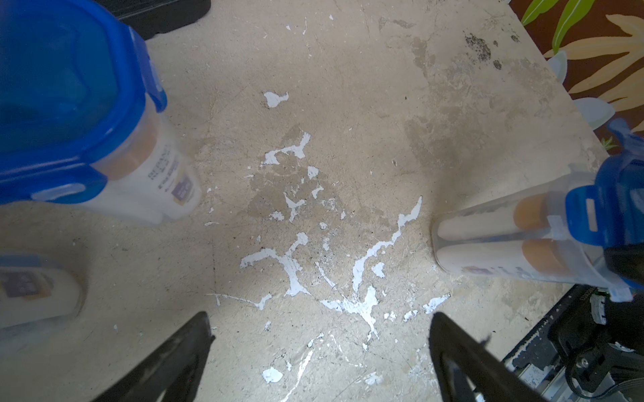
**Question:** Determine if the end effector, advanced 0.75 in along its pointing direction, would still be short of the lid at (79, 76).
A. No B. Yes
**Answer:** B.

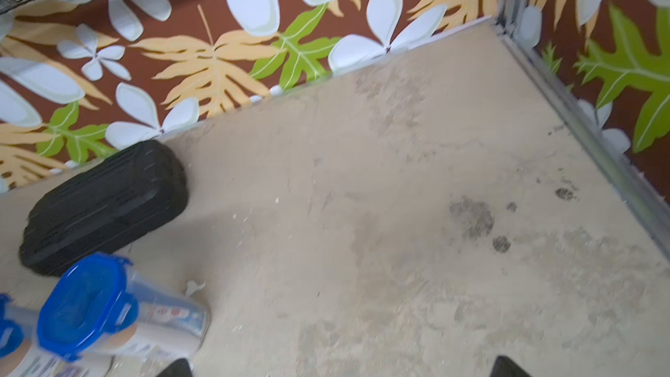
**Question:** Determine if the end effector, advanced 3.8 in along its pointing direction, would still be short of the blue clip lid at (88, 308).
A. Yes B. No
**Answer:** A.

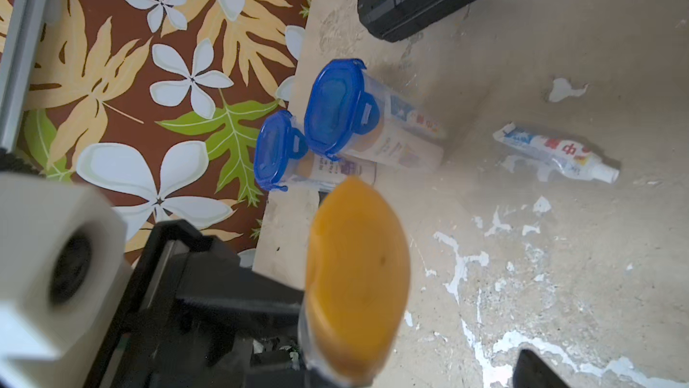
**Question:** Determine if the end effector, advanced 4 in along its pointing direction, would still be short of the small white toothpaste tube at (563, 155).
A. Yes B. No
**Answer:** A.

